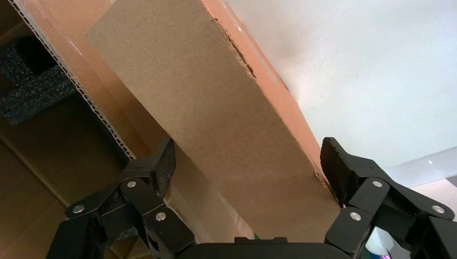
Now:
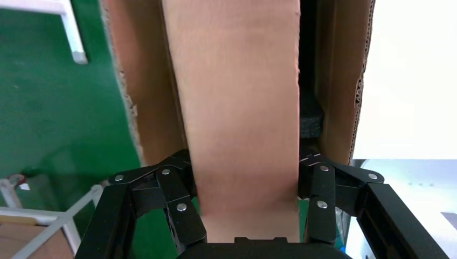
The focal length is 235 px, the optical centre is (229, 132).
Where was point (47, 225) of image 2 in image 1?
out of view
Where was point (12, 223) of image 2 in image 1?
out of view
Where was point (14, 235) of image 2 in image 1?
out of view
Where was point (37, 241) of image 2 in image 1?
out of view
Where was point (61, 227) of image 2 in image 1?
out of view
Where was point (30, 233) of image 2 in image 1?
out of view
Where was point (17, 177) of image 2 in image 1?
out of view
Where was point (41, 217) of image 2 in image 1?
out of view
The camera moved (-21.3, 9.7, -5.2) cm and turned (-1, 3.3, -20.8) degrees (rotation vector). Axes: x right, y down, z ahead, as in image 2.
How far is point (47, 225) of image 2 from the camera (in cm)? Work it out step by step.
Same point in image 1: out of view, so can't triangulate
Depth ≈ 105.3 cm
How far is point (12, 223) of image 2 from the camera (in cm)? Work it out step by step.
Same point in image 1: out of view, so can't triangulate
Depth ≈ 102.7 cm
